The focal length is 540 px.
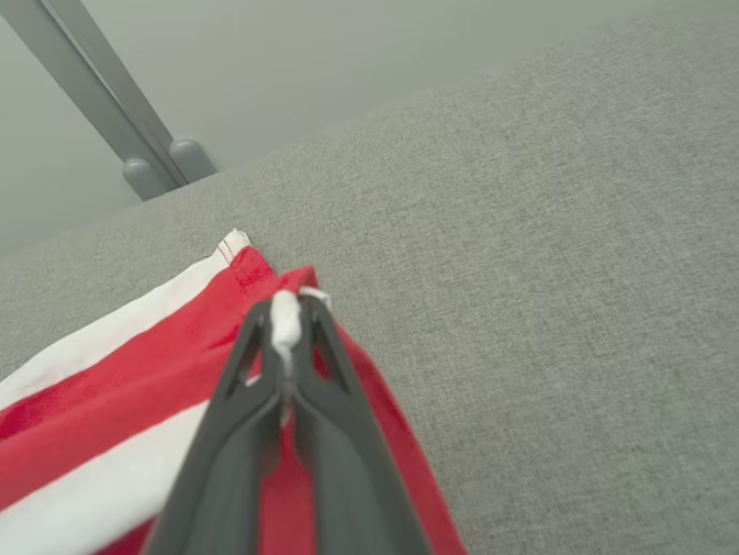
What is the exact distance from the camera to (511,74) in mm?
354

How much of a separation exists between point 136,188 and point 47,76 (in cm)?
17.1

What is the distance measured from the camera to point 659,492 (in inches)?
7.58

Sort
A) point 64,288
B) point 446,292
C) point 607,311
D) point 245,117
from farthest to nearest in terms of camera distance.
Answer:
1. point 245,117
2. point 64,288
3. point 446,292
4. point 607,311

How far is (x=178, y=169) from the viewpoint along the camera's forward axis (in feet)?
2.19

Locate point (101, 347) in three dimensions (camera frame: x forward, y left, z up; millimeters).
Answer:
(269, 141, -38)

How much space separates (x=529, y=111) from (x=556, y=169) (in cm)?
5.2

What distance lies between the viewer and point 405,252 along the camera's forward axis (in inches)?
10.79

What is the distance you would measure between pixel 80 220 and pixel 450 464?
25.91 inches

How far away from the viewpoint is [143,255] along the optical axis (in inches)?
12.90

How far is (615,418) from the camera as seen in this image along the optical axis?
20.9cm

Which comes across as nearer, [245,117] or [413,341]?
[413,341]

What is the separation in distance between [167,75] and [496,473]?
543 mm

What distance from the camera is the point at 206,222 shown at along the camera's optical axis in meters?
0.33

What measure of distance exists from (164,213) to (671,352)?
29.3cm

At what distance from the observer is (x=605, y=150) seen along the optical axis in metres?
0.29

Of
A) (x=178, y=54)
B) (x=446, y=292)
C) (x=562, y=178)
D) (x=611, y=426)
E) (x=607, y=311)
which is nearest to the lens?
(x=611, y=426)

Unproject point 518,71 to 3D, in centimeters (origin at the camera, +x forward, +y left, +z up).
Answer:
(35.3, -9.0, 12.6)

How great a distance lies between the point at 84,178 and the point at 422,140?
0.51 m

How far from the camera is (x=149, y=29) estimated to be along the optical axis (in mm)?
532

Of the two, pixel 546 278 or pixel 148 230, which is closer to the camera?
pixel 546 278

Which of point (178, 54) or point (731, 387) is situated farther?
point (178, 54)

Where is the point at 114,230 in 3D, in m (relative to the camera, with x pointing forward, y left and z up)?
(0.361, 0.179, 0.033)
